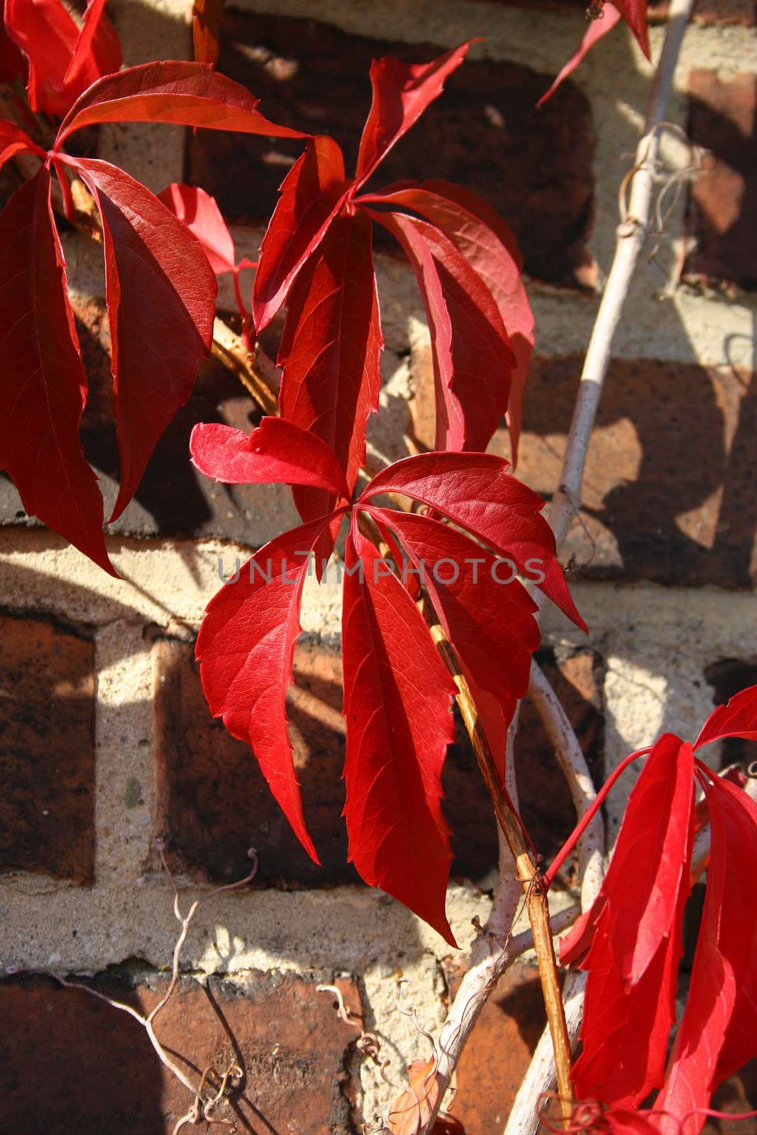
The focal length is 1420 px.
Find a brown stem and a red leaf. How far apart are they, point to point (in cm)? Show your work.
Brown stem: at (521, 862), depth ≈ 30.5 cm
Red leaf: at (396, 740), depth ≈ 29.2 cm
Difference in the image plane ≈ 3.9 cm
Depth difference = 30.5 - 29.2 = 1.3 cm
Straight-line distance = √(difference in the image plane² + depth difference²) = √(3.9² + 1.3²) = 4.1 cm
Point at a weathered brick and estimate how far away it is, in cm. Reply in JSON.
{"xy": [249, 809], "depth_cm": 35.3}
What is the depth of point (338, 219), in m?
0.314
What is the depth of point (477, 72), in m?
0.393
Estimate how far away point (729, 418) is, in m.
0.394
